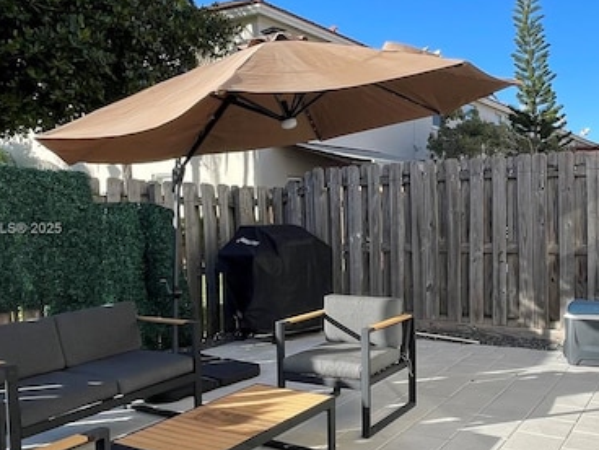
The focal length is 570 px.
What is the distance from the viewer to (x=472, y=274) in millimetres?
6444

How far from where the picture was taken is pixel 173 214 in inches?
253

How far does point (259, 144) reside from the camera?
588 cm

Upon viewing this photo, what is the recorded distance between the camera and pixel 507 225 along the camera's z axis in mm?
6152

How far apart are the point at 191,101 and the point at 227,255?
400cm

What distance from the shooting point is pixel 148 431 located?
298 cm

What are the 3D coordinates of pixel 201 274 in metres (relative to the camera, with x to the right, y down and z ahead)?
(-1.12, 0.58, 6.85)

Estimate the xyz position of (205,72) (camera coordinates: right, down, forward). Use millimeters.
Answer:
(-563, -941, 3644)

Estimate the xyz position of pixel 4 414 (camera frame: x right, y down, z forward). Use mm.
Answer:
(-1488, 969, 3133)

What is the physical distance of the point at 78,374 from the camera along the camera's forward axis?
12.8ft

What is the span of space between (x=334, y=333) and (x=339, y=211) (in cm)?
302

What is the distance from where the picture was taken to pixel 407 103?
476cm

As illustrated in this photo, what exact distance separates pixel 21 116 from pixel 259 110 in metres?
3.97

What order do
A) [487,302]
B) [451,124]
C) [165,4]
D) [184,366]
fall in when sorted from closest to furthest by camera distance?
[184,366] < [487,302] < [165,4] < [451,124]

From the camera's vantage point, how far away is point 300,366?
159 inches

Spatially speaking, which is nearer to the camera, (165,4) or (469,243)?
(469,243)

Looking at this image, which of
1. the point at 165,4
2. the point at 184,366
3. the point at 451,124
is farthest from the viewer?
the point at 451,124

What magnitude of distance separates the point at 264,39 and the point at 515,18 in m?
21.9

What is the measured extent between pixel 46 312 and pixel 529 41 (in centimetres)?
2200

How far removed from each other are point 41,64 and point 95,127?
4.12 meters

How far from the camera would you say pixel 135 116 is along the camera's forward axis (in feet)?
11.1

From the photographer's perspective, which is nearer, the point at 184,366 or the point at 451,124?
the point at 184,366

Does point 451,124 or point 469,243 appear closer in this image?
point 469,243
